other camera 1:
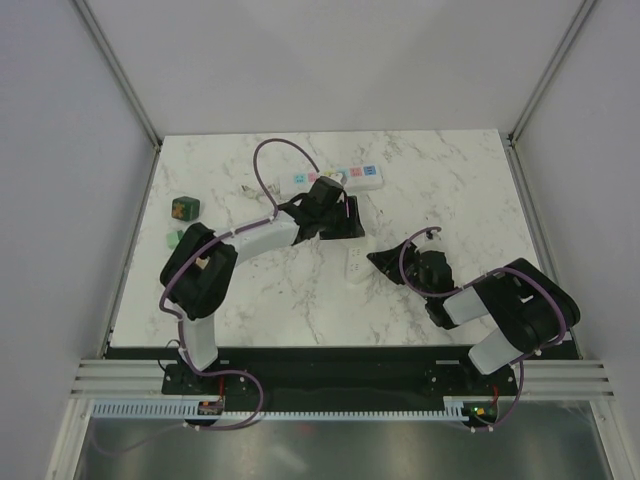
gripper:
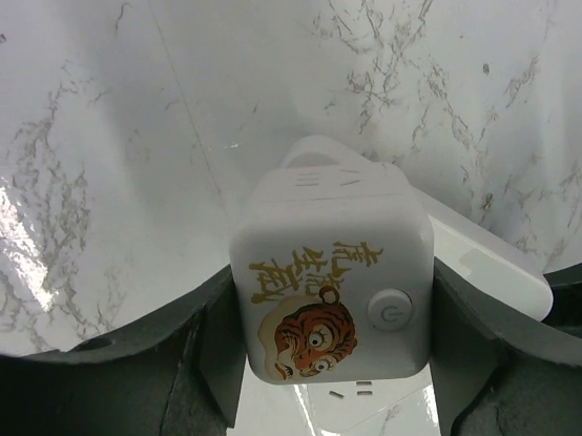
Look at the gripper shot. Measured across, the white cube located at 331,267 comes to 5.4 cm.
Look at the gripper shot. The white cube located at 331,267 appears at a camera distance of 11.0 cm.
